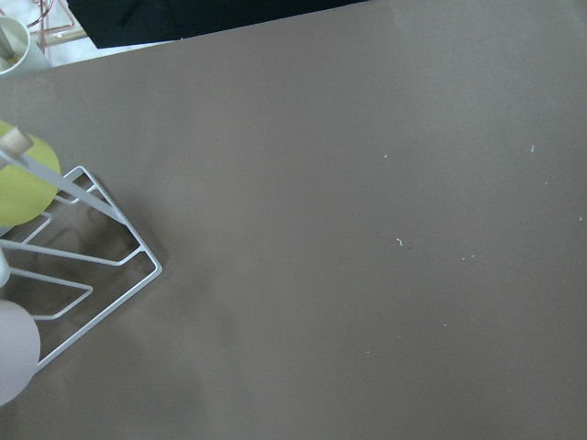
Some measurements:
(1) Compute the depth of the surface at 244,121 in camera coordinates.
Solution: 43.5 cm
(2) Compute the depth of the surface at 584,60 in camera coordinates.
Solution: 44.5 cm
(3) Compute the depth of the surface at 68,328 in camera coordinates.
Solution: 38.8 cm
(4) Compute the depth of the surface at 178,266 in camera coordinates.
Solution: 40.1 cm
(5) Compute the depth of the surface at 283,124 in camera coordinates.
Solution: 43.3 cm
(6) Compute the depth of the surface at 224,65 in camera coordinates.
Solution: 45.0 cm
